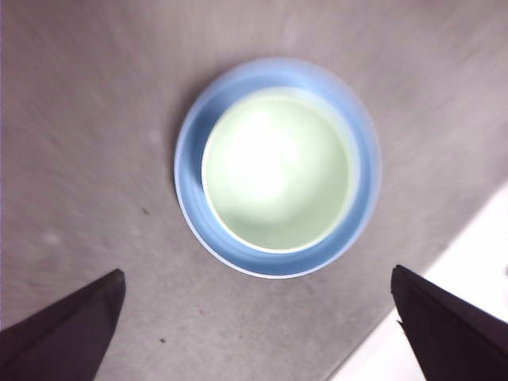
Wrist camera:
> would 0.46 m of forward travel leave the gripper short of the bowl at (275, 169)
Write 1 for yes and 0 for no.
0
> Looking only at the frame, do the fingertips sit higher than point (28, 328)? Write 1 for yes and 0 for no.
1.
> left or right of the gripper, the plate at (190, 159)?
Left.
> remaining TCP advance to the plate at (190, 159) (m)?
Roughly 0.221 m.
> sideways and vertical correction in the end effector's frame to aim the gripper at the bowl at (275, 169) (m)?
Right: 0.014 m and down: 0.037 m.
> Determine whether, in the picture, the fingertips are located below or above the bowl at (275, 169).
Below.
